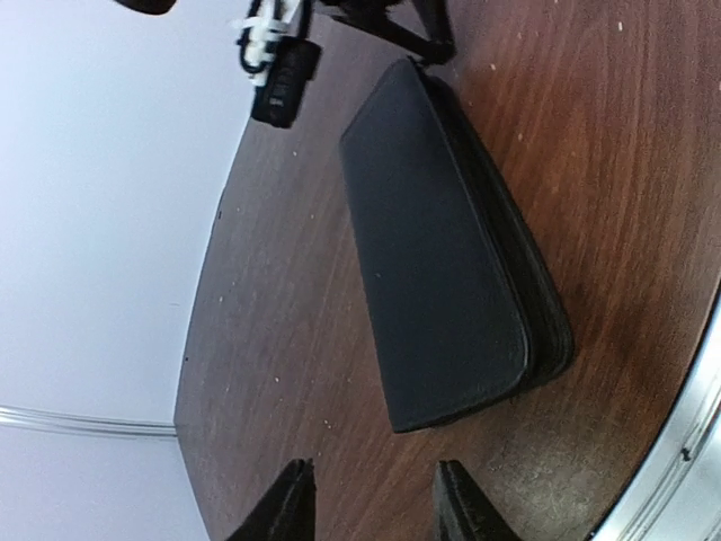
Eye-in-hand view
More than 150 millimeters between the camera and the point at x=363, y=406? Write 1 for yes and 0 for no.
1

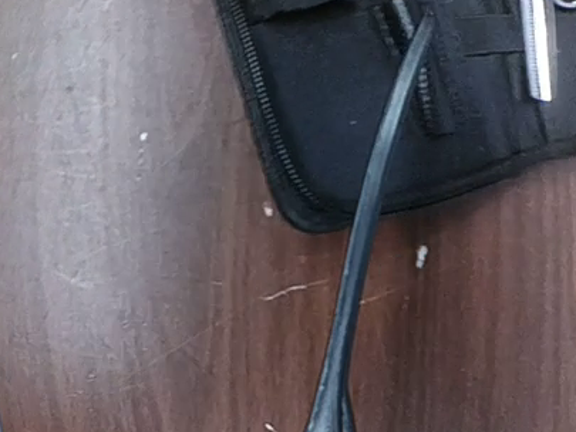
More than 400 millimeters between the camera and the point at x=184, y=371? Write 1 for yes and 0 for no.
0

